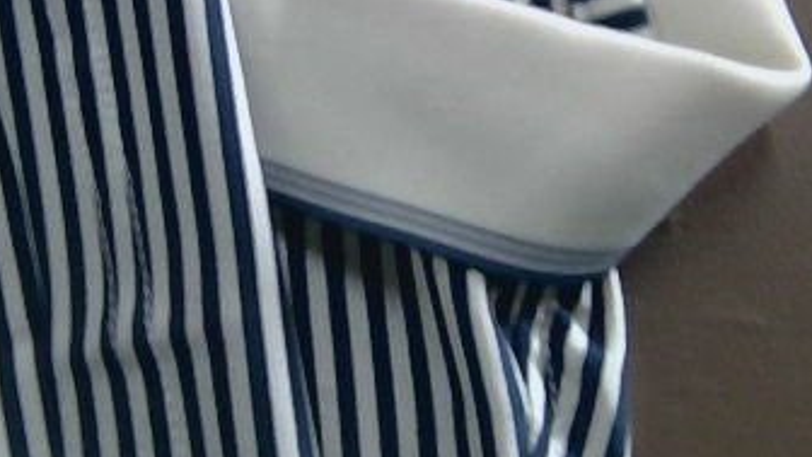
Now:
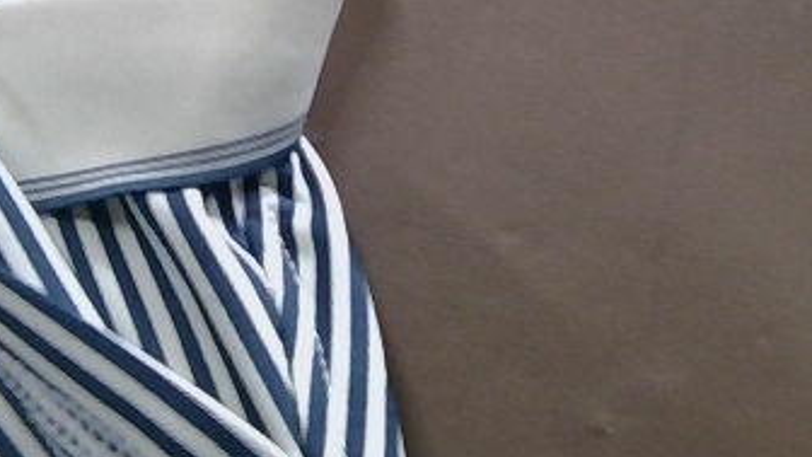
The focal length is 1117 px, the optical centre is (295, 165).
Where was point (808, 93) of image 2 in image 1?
out of view
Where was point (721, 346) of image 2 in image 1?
out of view
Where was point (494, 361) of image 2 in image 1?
out of view
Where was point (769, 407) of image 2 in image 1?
out of view
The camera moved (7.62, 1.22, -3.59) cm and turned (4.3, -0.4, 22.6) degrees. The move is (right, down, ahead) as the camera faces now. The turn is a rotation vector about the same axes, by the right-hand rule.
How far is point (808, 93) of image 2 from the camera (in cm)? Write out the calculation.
In image 1: out of view, so can't triangulate
Estimated depth ≈ 19.1 cm
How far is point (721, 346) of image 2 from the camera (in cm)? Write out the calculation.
In image 1: out of view, so can't triangulate
Estimated depth ≈ 18.8 cm
